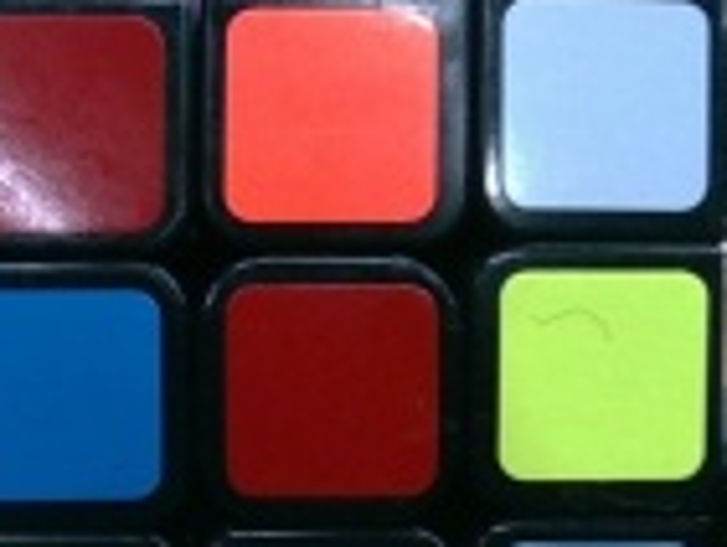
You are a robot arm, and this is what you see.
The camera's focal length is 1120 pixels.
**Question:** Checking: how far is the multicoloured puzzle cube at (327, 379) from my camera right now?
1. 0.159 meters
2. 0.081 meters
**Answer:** 2

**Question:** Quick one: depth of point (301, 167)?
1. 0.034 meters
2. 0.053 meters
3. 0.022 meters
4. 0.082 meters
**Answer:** 4

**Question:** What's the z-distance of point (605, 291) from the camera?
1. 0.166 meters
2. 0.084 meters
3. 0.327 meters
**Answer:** 2

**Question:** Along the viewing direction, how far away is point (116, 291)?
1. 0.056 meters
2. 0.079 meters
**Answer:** 2

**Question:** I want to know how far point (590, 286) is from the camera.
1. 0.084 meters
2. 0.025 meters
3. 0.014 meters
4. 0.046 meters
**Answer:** 1

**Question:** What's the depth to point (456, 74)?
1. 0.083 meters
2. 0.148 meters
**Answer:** 1

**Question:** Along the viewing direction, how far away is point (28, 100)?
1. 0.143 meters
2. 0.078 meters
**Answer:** 2

